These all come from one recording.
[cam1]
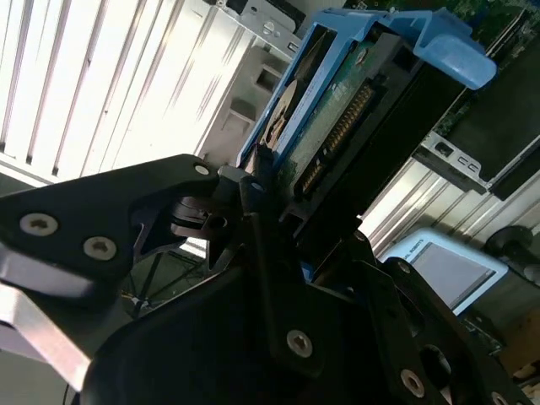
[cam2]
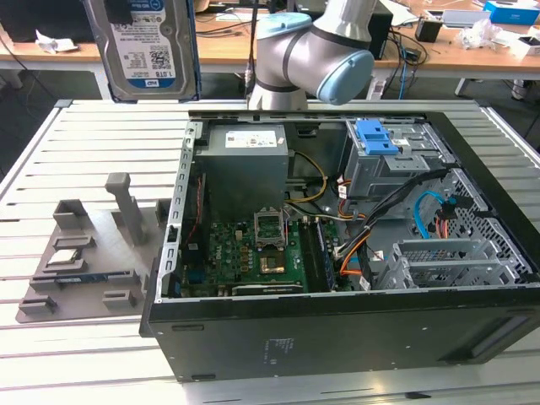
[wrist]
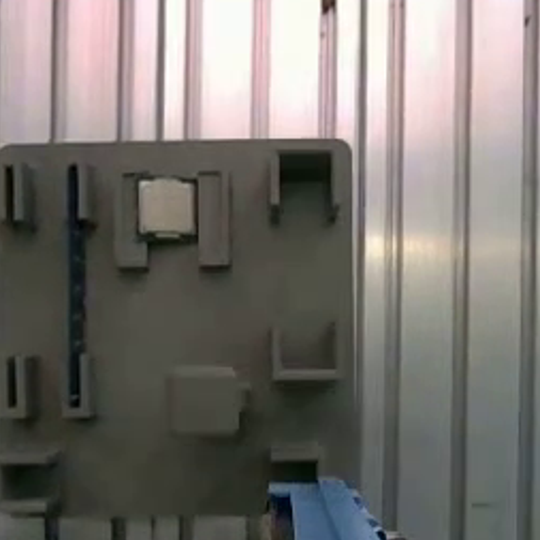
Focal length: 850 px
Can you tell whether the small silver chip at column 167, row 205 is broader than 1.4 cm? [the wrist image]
Yes
